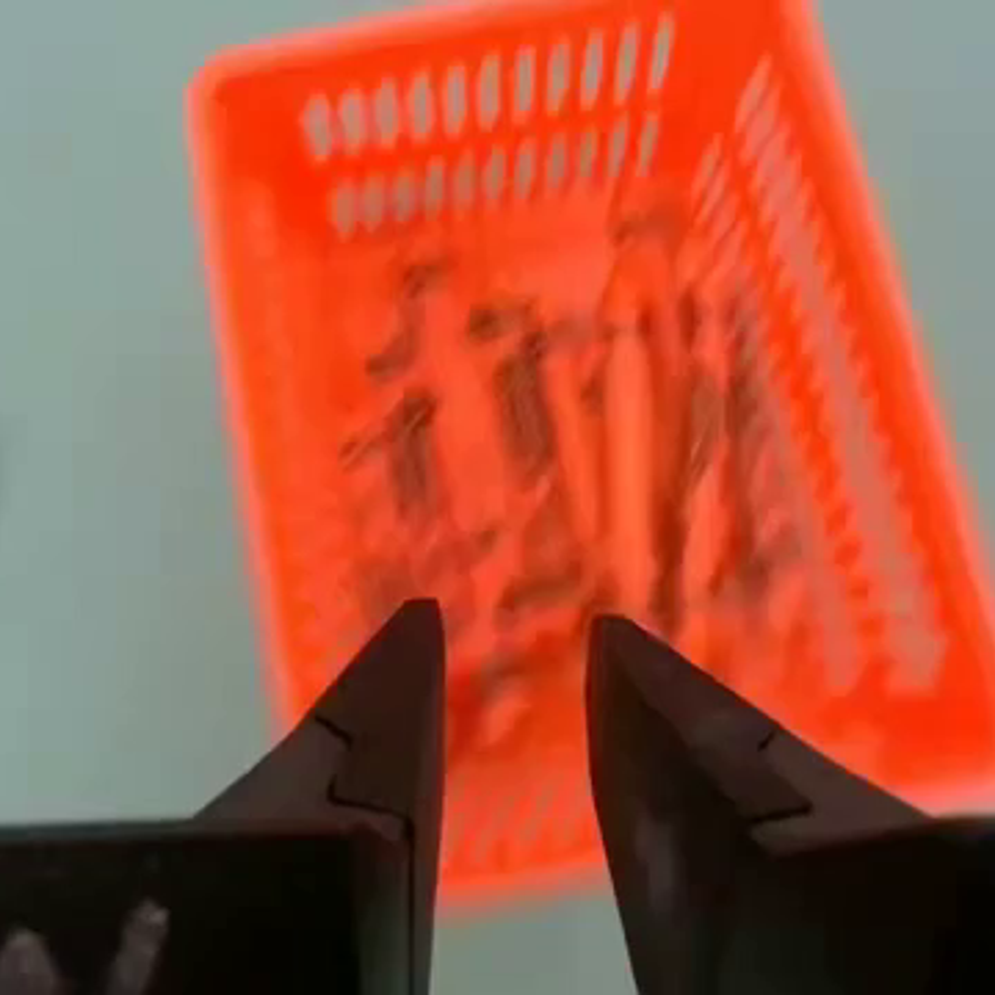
What is the orange tray at [581, 404]'s position relative to the fingertips, in the tool frame in cm? Round it. Say it as you would aloud. Answer: two centimetres right, then one centimetre up, then ten centimetres forward
